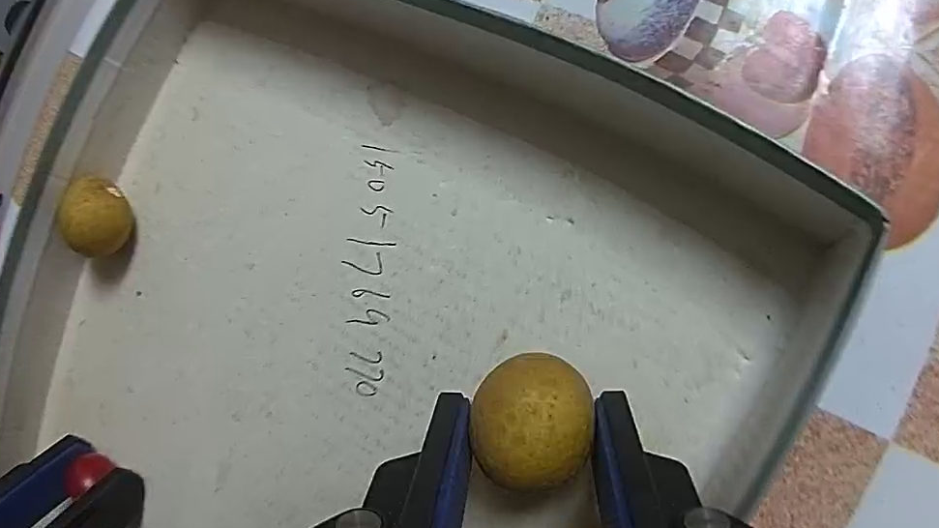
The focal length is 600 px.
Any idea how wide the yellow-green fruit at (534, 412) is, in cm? 2.4 cm
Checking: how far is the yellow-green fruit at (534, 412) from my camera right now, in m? 0.109 m
